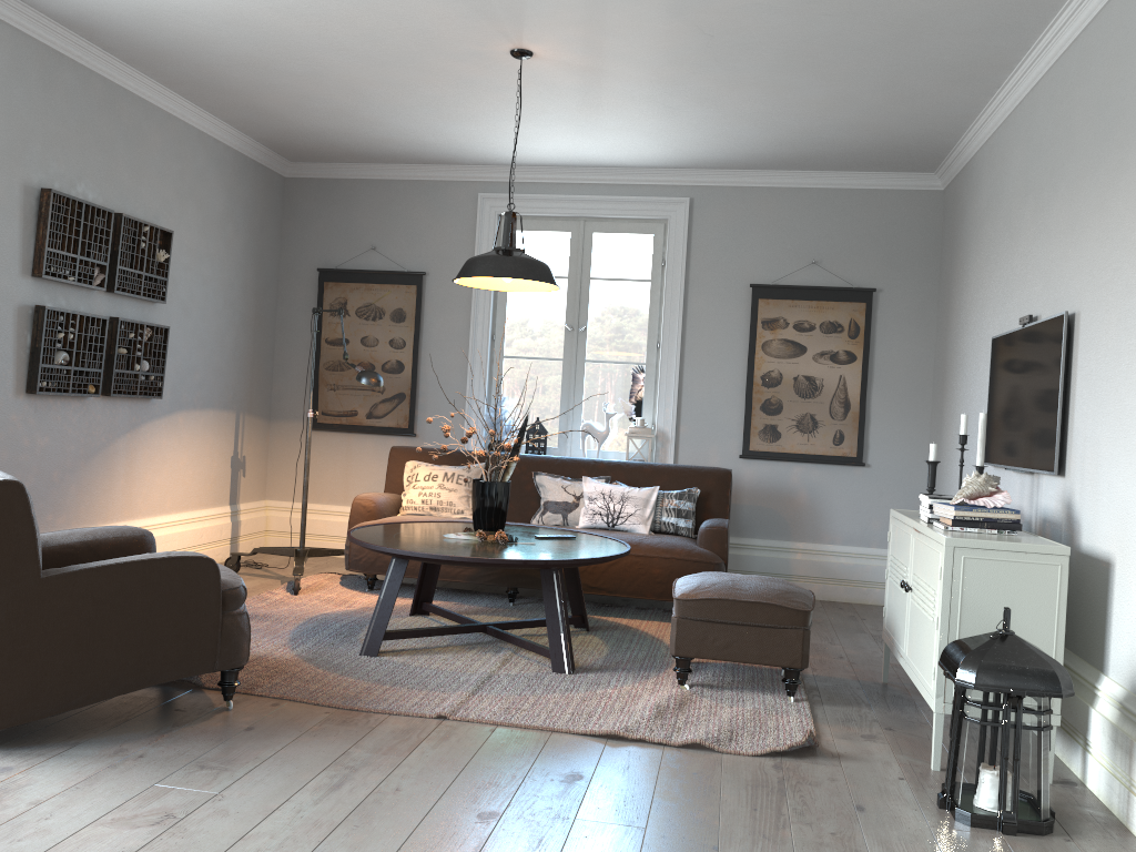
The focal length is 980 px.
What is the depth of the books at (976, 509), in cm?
351.4
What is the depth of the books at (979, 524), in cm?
351.3
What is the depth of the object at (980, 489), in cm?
352.1
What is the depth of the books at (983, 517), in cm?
351.5
